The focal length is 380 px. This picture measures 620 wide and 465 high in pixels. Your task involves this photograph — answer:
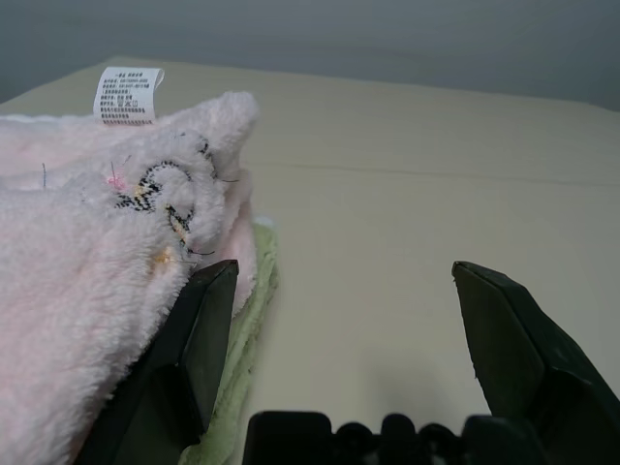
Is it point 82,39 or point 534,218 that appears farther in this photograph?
point 82,39

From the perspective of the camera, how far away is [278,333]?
0.194 metres

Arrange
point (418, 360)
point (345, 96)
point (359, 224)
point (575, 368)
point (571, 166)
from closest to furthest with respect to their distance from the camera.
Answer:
point (575, 368) → point (418, 360) → point (359, 224) → point (571, 166) → point (345, 96)

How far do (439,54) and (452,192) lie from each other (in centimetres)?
53.7

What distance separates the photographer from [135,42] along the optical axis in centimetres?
73.4

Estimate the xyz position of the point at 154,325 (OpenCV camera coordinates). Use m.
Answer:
(-0.034, 0.019, 0.083)

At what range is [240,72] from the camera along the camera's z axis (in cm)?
76.8

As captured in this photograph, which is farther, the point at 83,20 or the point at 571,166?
the point at 83,20

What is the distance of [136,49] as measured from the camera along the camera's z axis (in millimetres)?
742

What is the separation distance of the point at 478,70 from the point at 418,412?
2.670 feet

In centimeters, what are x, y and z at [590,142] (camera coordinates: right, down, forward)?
(41.2, -14.0, 56.4)

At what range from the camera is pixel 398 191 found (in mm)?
353

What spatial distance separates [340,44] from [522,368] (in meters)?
0.784

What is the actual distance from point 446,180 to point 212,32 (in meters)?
0.579

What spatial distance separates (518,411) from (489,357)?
0.017 m

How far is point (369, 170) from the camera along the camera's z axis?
38.9cm

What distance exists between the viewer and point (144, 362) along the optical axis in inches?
2.88

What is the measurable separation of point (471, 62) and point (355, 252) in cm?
70.5

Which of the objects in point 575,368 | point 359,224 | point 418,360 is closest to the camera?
point 575,368

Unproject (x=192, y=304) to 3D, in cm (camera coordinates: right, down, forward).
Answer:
(-2.7, 1.5, 8.8)

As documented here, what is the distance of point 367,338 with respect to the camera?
19.6 centimetres

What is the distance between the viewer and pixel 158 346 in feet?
0.251

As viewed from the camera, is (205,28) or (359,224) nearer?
(359,224)
